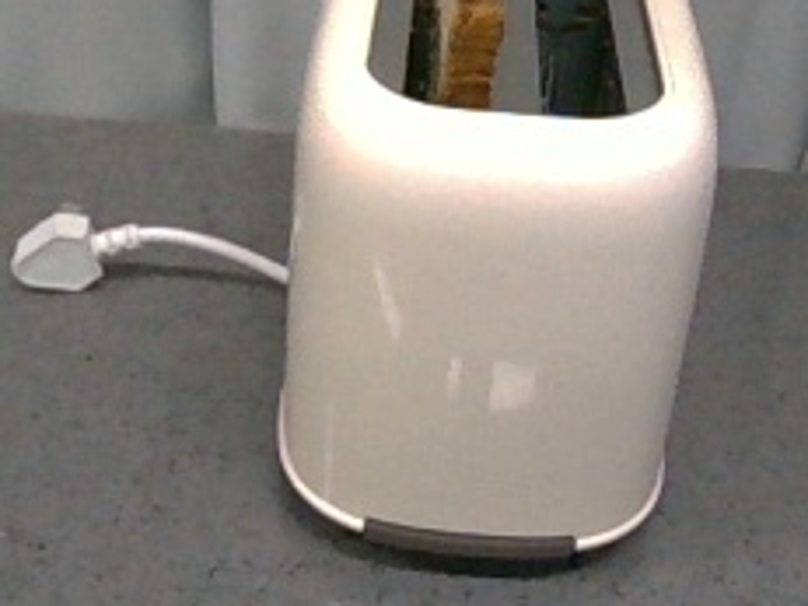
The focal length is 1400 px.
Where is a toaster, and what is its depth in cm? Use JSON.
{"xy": [501, 250], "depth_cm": 40.5}
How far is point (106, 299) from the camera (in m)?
0.60
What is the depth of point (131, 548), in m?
0.48
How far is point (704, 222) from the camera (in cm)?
42.2
